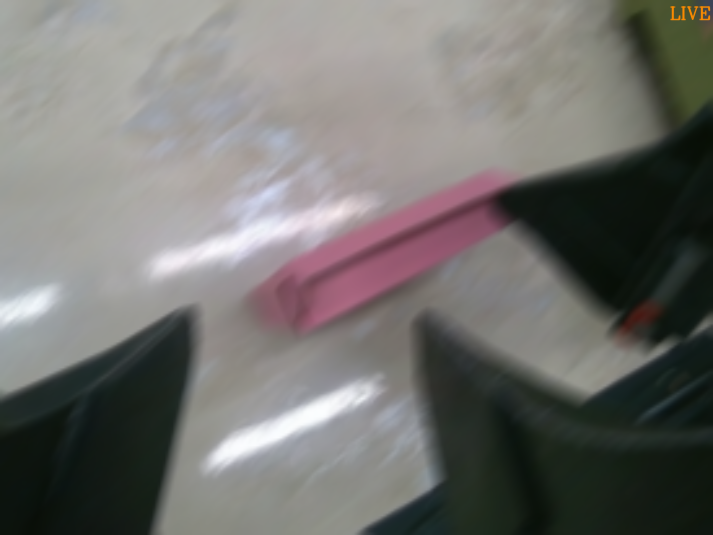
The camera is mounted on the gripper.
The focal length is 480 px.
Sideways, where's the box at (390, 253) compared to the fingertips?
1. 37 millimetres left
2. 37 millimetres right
2.
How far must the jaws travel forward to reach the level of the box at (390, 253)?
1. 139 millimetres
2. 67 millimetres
2.
